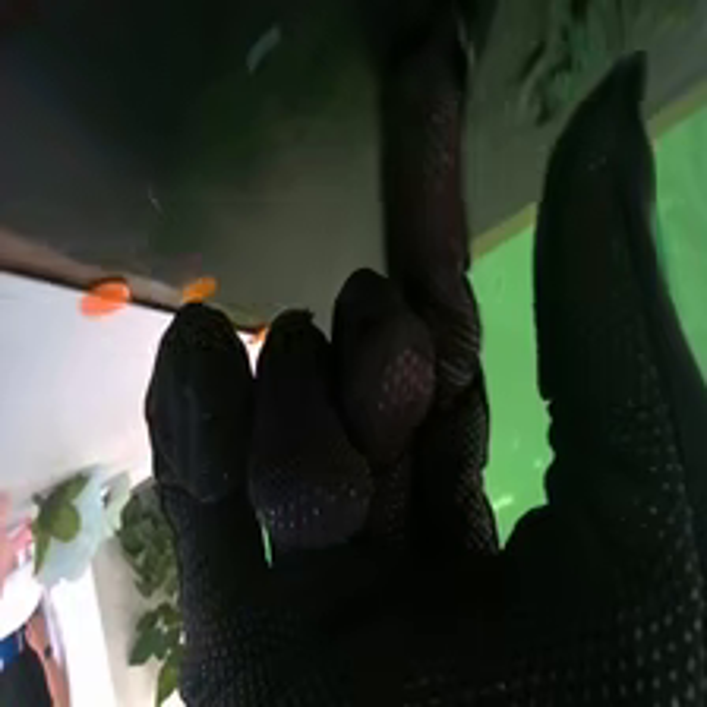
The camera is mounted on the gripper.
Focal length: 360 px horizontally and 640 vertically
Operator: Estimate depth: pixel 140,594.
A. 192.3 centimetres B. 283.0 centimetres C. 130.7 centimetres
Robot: B. 283.0 centimetres
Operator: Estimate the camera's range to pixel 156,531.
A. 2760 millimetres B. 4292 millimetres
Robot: A. 2760 millimetres
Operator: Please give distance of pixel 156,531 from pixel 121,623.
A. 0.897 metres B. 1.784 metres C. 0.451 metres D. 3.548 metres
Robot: C. 0.451 metres
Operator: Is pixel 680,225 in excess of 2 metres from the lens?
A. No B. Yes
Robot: A. No
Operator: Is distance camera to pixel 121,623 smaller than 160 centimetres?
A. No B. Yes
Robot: A. No
